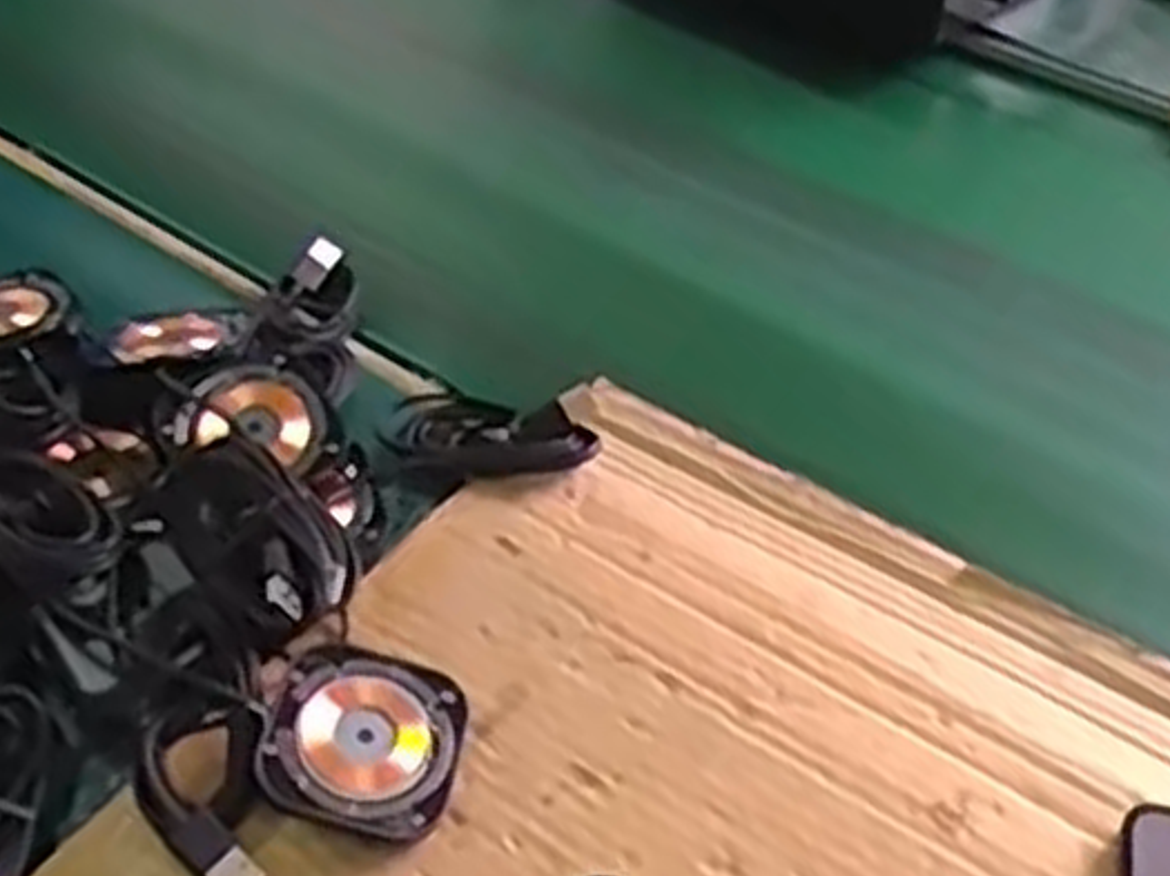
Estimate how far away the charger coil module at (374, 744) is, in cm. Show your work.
Edges: (264, 716), (457, 773)
Physical size ≈ 6.3 cm
Apparent size = √((457 - 264)² + (773 - 716)²) = 201 px
Focal length ≈ 1540 px
Depth = focal length × physical size / apparent size = 1540 × 6.3 / 201 = 48.3 cm
